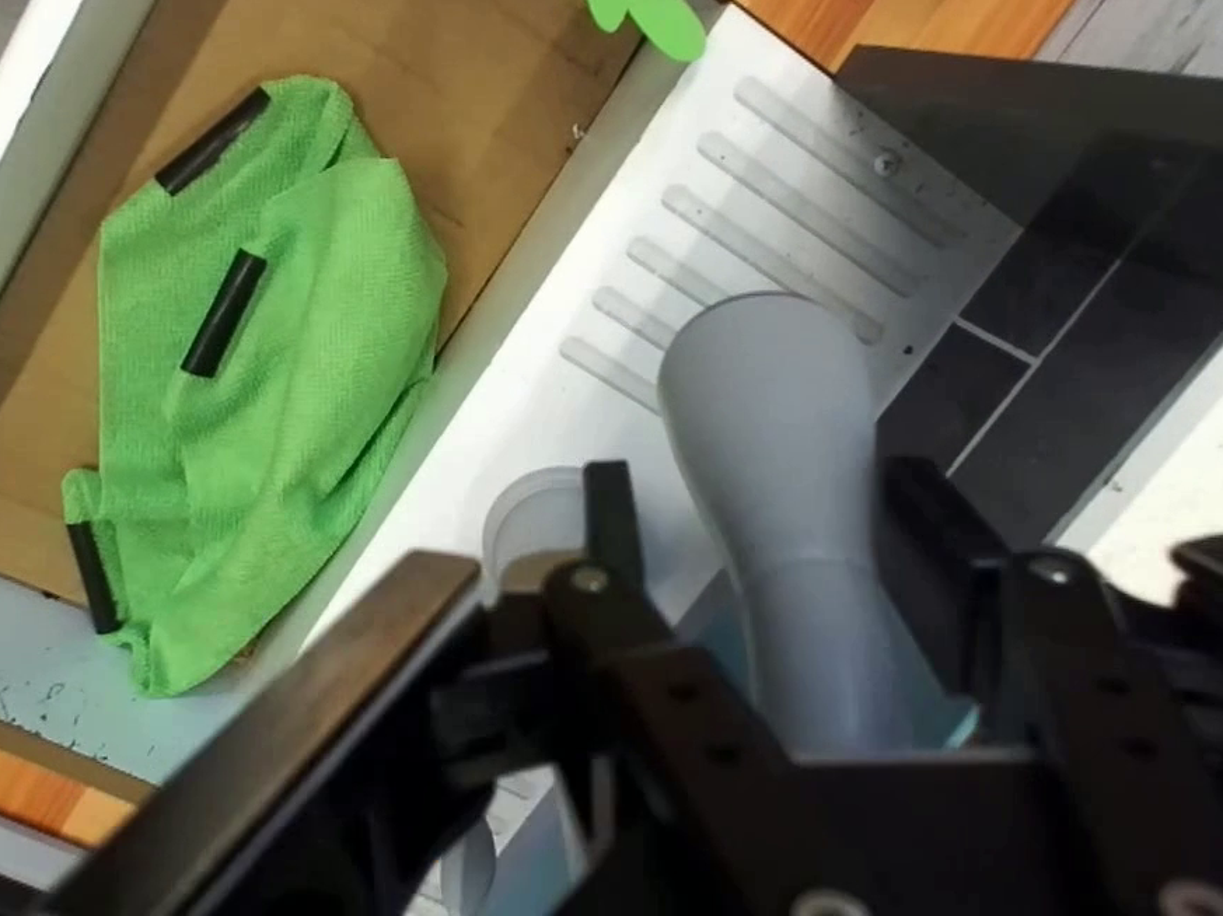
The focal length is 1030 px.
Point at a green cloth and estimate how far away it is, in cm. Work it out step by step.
Location: (275, 370)
Edge pixels: (211, 675), (300, 76)
Size in the image = √((300 − 211)² + (675 − 76)²) = 606 px
Physical size ≈ 22.8 cm
Depth = focal length × physical size ÷ size in the image = 1030 × 22.8 ÷ 606 = 38.8 cm
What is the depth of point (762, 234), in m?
0.311
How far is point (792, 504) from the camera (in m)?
0.156
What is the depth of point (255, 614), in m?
0.386
